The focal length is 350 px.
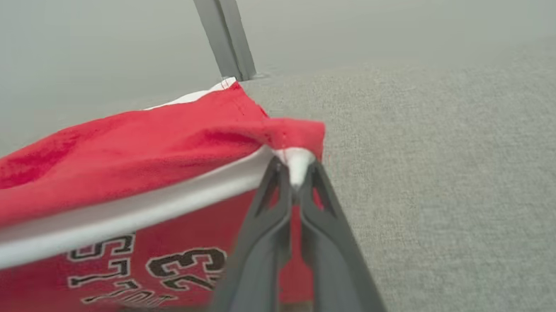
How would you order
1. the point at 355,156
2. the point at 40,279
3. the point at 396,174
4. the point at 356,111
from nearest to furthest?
the point at 40,279
the point at 396,174
the point at 355,156
the point at 356,111

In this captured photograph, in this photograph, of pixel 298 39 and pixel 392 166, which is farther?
pixel 298 39

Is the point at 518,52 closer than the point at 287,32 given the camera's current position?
Yes

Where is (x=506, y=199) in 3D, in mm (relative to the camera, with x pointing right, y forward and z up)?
(134, 204, -25)

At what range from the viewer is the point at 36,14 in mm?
671

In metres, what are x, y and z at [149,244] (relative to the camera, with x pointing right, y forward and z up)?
(-0.048, 0.134, -0.033)

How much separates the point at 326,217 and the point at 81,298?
0.433 feet

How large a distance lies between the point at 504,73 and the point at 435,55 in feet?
0.231

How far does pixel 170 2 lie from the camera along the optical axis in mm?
637

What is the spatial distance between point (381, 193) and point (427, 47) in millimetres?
525

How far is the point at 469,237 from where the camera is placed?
0.192 metres

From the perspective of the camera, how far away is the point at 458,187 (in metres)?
0.217

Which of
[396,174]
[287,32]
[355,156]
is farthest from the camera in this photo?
[287,32]

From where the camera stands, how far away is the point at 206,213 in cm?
12.5

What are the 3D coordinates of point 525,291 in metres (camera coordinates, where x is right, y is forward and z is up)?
(0.117, 0.165, -0.064)

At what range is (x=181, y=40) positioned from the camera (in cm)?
68.4

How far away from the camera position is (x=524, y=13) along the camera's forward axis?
59.2cm

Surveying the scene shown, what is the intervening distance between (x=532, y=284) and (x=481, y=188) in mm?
63

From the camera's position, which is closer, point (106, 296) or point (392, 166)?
point (106, 296)

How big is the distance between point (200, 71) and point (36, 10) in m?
0.336

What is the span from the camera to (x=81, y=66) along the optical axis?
738 mm

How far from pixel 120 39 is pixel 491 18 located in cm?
70.3

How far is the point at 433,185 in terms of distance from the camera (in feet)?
0.730
